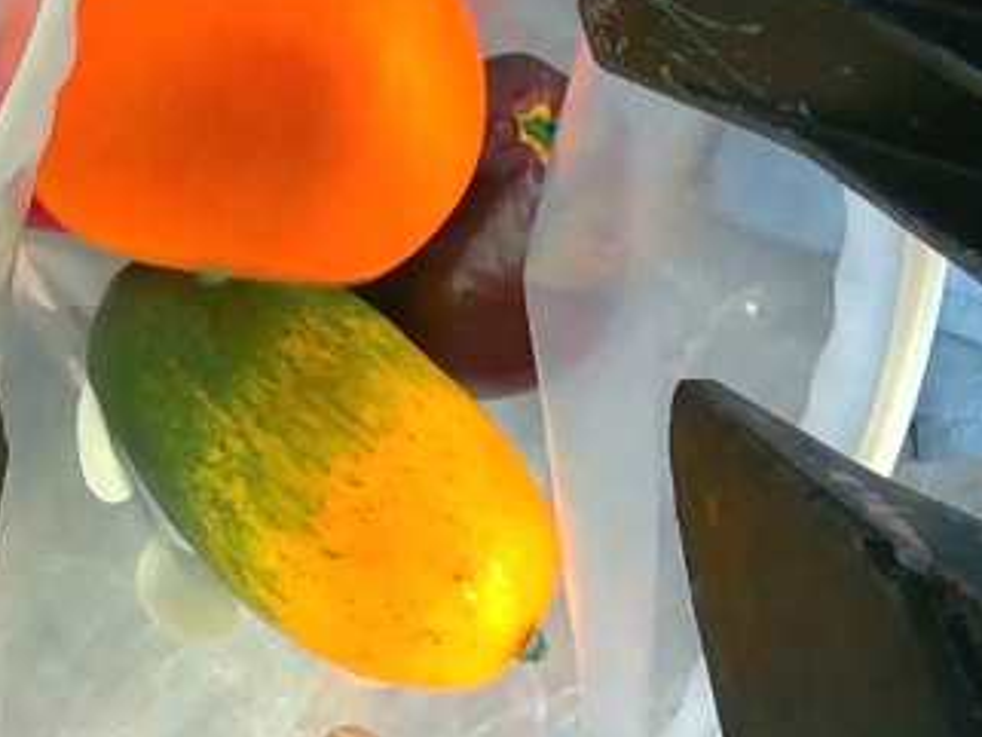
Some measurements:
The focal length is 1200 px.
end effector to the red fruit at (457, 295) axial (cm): 5.9
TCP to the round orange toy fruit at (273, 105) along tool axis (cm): 5.2
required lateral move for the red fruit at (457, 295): right
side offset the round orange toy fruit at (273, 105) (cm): 0.9 to the left
